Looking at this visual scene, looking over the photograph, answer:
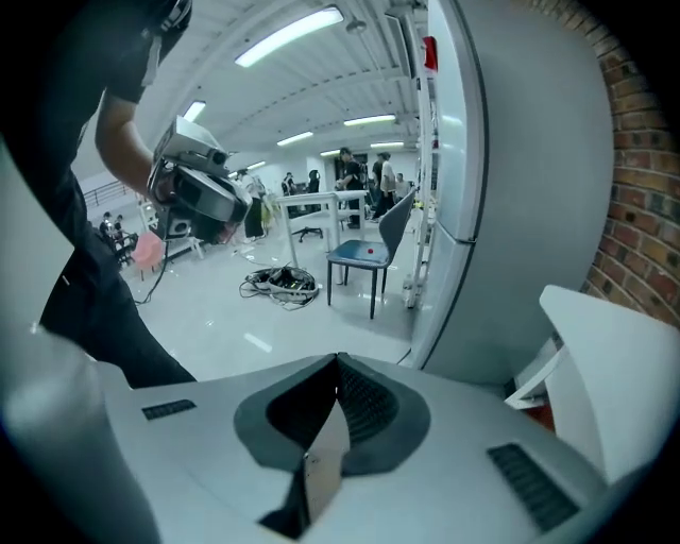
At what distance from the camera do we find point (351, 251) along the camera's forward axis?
3.228ft

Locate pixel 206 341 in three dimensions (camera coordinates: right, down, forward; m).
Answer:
(-0.959, 0.495, 0.910)

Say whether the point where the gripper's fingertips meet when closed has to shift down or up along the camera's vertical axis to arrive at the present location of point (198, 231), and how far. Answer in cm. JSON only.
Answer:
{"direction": "up", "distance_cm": 11.0}

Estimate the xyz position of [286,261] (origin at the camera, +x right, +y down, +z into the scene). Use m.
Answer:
(-0.656, -0.133, 1.908)

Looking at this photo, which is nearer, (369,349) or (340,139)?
(369,349)

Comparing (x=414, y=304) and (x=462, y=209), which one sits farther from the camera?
(x=414, y=304)

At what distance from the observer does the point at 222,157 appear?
0.166 meters

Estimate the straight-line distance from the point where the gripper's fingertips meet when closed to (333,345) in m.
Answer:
0.871

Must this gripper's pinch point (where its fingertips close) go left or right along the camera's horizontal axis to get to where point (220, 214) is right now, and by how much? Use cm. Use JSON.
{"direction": "left", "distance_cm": 10.9}

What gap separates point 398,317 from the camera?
103.8cm

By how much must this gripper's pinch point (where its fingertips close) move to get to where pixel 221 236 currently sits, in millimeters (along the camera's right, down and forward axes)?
(-148, -101, 74)

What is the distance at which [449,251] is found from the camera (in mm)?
404

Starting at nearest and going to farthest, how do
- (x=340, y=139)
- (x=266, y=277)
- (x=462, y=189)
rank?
1. (x=462, y=189)
2. (x=266, y=277)
3. (x=340, y=139)

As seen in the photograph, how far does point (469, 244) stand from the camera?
352mm

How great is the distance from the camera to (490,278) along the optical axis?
14.17 inches

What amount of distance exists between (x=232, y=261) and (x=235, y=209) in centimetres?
243.2

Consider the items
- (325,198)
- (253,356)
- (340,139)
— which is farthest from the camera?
(340,139)

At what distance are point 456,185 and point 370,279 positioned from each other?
1128 mm

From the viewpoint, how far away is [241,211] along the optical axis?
139 mm

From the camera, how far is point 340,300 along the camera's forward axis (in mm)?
1236

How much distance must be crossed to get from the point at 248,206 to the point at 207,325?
55.26 inches

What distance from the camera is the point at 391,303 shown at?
1159mm

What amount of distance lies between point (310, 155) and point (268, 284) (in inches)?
160.59

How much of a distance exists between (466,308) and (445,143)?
1.908 feet

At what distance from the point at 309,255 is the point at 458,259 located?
69.94 inches

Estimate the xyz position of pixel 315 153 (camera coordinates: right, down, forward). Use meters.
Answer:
(-0.670, -3.197, 3.712)
